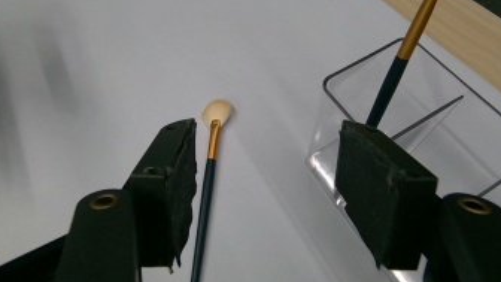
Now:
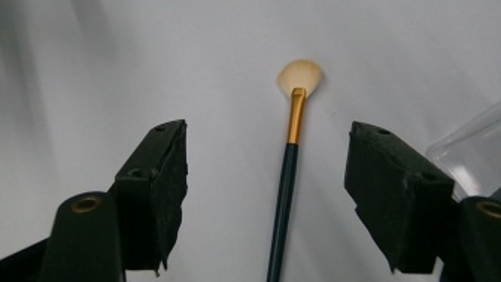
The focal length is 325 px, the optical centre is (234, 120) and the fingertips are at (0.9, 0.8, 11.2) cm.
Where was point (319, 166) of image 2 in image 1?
[233, 176]
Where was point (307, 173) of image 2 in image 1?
[223, 180]
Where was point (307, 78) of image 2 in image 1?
[221, 112]
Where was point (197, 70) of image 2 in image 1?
[142, 114]
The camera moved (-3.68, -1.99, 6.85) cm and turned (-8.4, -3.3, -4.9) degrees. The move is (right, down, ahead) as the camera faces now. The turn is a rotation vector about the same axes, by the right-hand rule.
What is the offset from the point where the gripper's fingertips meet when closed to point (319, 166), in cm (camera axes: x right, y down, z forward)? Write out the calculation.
In image 1: (233, 176)
Lens distortion: small
With the camera's turn undone = (233, 176) rotated by (8.4, 3.3, 4.9) degrees = (249, 128)
Shift in x = 249 − 319 = -70 px
Pixels from centre = 249 − 234 = 15 px
Depth = (focal length × move right − pixels from centre × move ahead) ÷ shift = (325 × (-3.68) − 15 × 6.85) ÷ (-70) = (-1196 − 102.75) ÷ (-70) = -1298.75 ÷ (-70) = 18.6 cm
Right of the camera = (x − centre x) × depth ÷ focal length = (319 − 234) × 18.6 ÷ 325 = 4.9 cm
Down from the camera = (y − centre y) × depth ÷ focal length = (166 − 120) × 18.6 ÷ 325 = 2.6 cm
From the fingertips = (right, down, depth) − fingertips = (4.9, 2.6, 18.6) − (0.9, 0.8, 11.2) = (4.0, 1.8, 7.4) cm
Would closing now pinch that exact spot? no
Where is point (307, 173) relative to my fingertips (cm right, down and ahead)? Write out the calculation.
In image 1: (223, 180)
Lens distortion: small
With the camera's turn undone = (223, 180) rotated by (8.4, 3.3, 4.9) degrees = (239, 131)
Shift in x = 239 − 307 = -68 px
Pixels from centre = 239 − 234 = 5 px
Depth = (focal length × move right − pixels from centre × move ahead) ÷ shift = (325 × (-3.68) − 5 × 6.85) ÷ (-68) = (-1196 − 34.25) ÷ (-68) = -1230.25 ÷ (-68) = 18.1 cm
Right of the camera = (x − centre x) × depth ÷ focal length = (307 − 234) × 18.1 ÷ 325 = 4.1 cm
Down from the camera = (y − centre y) × depth ÷ focal length = (173 − 120) × 18.1 ÷ 325 = 3.0 cm
From the fingertips = (right, down, depth) − fingertips = (4.1, 3.0, 18.1) − (0.9, 0.8, 11.2) = (3.2, 2.2, 6.9) cm
Would closing now pinch that exact spot? no
